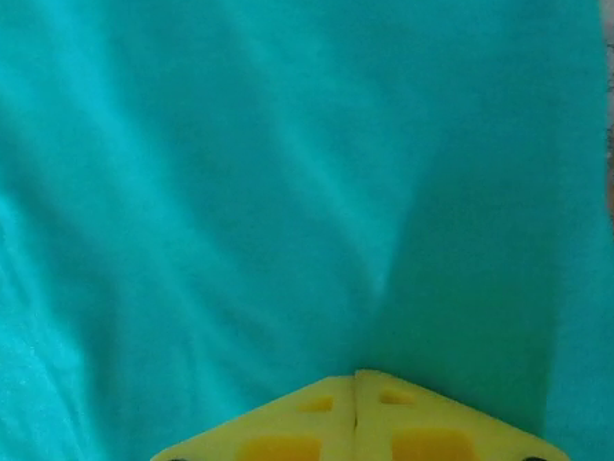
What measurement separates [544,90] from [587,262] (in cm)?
2.6

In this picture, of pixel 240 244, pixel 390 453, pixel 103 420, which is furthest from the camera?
pixel 103 420

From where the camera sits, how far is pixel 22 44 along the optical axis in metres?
0.108

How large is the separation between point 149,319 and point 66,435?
3.6 cm

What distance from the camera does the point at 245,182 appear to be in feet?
0.307

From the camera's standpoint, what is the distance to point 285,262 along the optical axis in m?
0.094

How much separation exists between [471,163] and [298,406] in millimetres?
44

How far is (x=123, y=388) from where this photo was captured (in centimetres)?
11.4

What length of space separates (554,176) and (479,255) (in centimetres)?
1.6

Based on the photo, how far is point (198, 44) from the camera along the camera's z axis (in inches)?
3.63

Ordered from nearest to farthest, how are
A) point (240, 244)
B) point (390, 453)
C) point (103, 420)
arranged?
point (390, 453) → point (240, 244) → point (103, 420)

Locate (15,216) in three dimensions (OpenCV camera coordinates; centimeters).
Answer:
(-5.9, -0.3, 11.3)

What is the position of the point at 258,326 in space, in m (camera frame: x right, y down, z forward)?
(-0.008, 0.017, 0.098)

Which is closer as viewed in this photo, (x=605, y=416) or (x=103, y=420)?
(x=605, y=416)

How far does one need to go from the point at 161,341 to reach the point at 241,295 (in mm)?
22

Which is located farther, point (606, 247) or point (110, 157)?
point (110, 157)

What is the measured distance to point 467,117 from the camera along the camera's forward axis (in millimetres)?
77

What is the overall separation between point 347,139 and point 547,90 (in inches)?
1.20

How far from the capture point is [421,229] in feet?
0.272

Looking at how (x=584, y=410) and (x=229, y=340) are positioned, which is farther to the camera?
(x=229, y=340)

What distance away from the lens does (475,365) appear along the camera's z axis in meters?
0.084

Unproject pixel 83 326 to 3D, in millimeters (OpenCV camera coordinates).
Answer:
(-45, 19, 113)

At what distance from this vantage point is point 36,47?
4.19 inches
